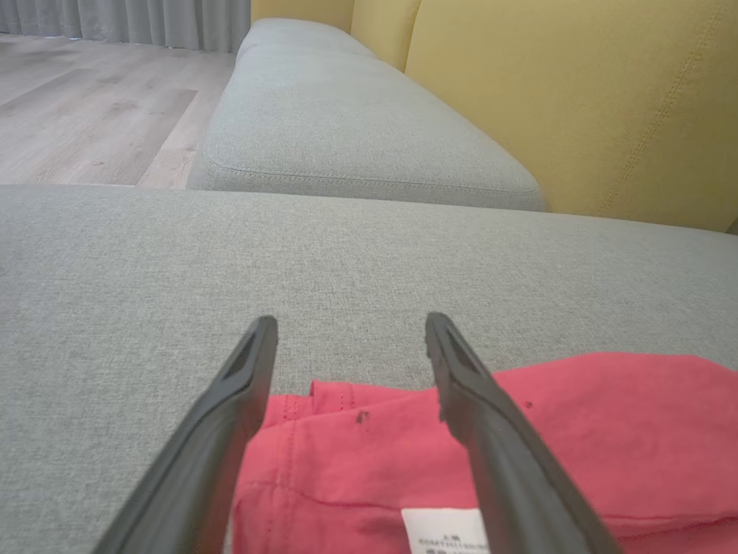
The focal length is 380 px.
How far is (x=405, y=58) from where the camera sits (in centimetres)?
146.2

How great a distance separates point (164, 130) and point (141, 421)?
5.431 ft

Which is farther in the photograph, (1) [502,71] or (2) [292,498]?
(1) [502,71]

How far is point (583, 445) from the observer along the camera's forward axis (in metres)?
0.157

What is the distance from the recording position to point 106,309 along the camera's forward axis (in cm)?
19.9

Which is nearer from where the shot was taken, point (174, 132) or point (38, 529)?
point (38, 529)

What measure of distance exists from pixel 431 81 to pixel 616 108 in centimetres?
74.4

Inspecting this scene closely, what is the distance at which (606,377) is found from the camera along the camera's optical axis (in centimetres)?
17.7

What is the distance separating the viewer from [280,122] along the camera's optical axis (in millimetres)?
587

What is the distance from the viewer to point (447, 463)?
13.5 cm

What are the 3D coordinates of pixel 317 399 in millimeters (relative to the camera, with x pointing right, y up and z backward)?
(-22, -53, -159)

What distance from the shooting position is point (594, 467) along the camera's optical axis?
0.491ft

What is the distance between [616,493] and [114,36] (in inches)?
157.16

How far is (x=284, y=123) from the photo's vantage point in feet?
1.929

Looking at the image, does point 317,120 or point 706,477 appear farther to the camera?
point 317,120

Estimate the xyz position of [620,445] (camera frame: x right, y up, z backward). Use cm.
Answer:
(10.8, -7.3, -16.0)

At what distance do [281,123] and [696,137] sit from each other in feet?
1.951

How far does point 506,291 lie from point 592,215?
0.456 meters

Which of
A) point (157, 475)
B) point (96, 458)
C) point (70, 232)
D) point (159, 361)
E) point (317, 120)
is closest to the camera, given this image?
point (157, 475)

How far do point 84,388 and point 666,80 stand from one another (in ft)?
2.311

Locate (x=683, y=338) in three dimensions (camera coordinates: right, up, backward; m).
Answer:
(0.215, -0.042, -0.258)

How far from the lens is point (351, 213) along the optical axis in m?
0.354

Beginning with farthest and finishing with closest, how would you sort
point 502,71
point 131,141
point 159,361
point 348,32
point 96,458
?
point 348,32
point 131,141
point 502,71
point 159,361
point 96,458
